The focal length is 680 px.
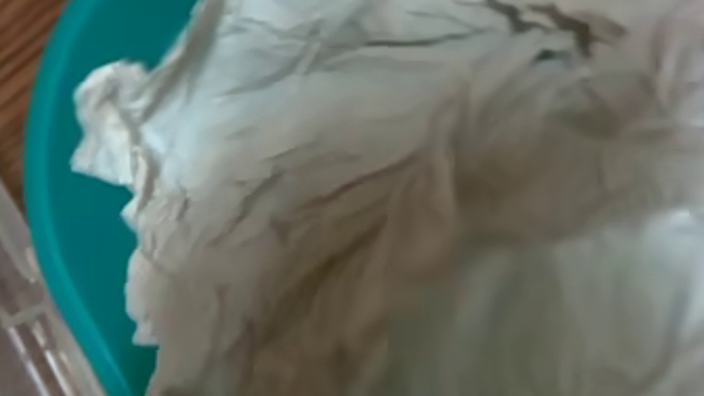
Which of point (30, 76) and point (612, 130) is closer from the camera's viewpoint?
point (612, 130)

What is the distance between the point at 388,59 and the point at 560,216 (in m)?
0.036

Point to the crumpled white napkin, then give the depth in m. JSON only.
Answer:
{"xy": [464, 172], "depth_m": 0.108}

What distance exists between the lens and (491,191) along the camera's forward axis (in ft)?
0.348

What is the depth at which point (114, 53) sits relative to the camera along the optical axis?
0.120 m

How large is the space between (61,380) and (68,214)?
0.135ft

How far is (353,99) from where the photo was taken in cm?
11.2

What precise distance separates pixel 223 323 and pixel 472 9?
0.064 metres

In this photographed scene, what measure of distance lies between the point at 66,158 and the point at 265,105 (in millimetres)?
42

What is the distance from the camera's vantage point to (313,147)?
11.2cm

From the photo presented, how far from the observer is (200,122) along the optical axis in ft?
0.379

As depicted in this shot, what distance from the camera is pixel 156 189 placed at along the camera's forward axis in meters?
0.116

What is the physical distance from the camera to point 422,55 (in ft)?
0.366

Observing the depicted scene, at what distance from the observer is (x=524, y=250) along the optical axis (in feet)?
0.335

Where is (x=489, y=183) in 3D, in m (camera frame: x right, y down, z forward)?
(0.020, -0.002, 0.107)

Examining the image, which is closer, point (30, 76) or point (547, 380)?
point (547, 380)

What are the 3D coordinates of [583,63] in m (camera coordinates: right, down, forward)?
(0.034, -0.020, 0.106)
